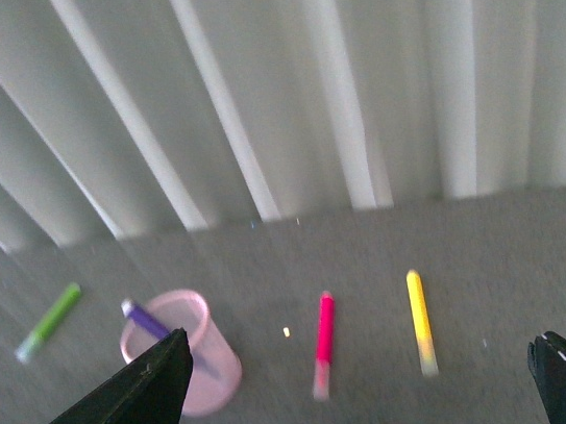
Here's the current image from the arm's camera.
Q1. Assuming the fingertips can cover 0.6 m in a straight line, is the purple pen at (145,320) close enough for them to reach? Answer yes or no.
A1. yes

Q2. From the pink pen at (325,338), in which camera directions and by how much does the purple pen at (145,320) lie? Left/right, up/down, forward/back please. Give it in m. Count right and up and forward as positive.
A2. (-0.173, 0.029, -0.060)

